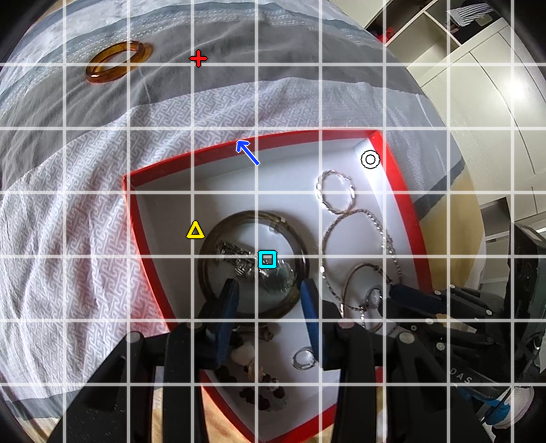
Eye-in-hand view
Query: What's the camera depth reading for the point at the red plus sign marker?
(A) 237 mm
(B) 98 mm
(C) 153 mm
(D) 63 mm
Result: C
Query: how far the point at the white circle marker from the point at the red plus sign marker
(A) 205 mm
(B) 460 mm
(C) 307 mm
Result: A
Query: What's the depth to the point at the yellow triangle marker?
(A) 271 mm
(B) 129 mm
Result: B
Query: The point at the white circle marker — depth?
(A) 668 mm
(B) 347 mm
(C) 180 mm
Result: C
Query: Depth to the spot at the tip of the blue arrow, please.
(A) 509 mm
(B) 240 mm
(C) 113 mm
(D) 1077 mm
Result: C
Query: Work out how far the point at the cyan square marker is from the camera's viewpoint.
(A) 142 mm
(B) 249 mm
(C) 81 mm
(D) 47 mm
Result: A
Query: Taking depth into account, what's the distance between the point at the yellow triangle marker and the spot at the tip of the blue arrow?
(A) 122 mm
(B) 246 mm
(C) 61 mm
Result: C
